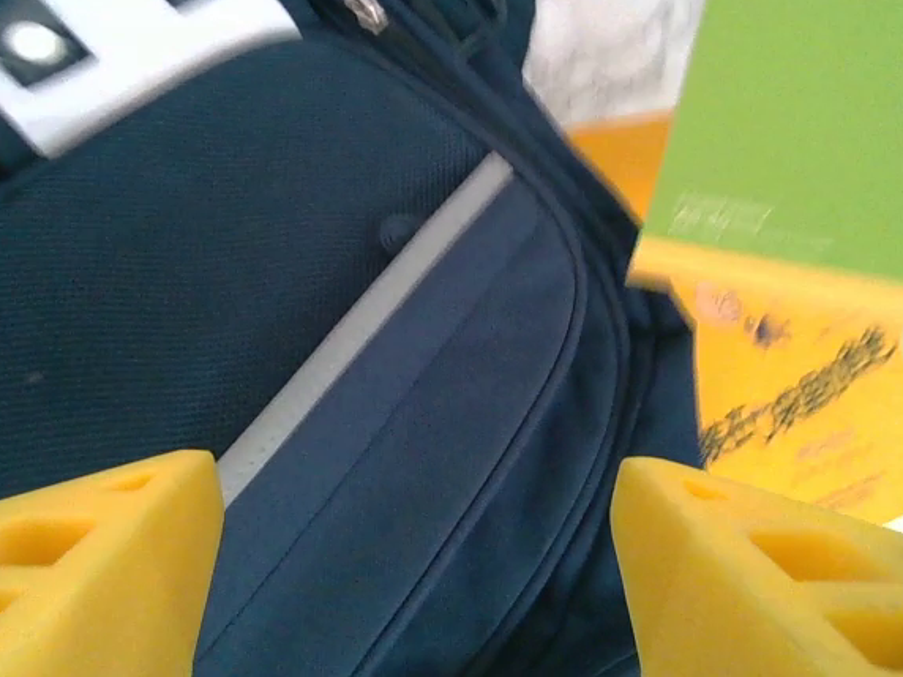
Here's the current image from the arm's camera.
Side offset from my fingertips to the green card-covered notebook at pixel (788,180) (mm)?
119 millimetres to the right
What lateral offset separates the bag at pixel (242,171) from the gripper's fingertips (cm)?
5.5 centimetres to the left
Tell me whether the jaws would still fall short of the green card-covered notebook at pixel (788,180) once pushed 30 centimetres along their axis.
no
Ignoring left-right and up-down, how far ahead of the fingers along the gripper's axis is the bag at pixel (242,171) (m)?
0.113 metres
